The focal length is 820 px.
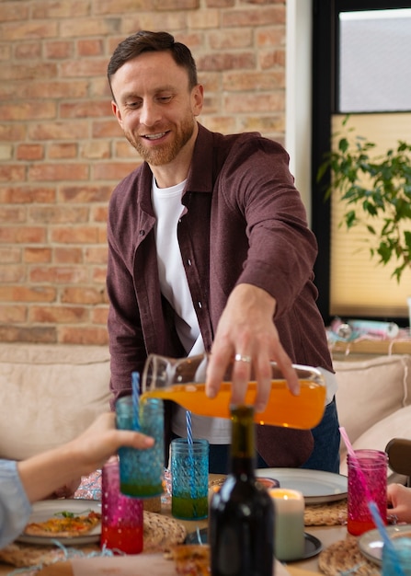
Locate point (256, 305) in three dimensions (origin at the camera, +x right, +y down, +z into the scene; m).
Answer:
(0.07, 0.02, 1.20)

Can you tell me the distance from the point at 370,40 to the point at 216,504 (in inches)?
122

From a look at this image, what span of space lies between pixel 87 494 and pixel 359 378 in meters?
1.47

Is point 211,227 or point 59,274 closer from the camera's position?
point 211,227

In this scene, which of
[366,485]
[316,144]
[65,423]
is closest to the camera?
[366,485]

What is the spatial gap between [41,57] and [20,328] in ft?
3.80

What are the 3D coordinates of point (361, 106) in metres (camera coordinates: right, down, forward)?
(0.70, -0.81, 3.68)

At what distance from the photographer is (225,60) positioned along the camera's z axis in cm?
332

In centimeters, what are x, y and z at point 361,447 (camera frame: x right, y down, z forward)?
(51, 52, 268)

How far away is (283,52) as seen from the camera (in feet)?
10.7

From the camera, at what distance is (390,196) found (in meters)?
3.37

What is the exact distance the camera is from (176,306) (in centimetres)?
204

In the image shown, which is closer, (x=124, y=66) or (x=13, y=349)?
(x=124, y=66)

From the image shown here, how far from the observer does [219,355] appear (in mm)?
1102

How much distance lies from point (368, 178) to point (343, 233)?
10.6 inches

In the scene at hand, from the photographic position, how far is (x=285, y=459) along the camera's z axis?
190cm

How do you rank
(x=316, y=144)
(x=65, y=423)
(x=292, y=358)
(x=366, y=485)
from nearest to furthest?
1. (x=366, y=485)
2. (x=292, y=358)
3. (x=65, y=423)
4. (x=316, y=144)

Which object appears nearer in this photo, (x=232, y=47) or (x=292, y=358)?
(x=292, y=358)

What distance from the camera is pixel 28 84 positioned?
3.51m

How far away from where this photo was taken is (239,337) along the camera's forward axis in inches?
44.0

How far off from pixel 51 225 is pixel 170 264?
1616mm

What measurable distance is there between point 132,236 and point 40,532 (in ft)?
3.01

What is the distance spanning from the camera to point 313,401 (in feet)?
4.12
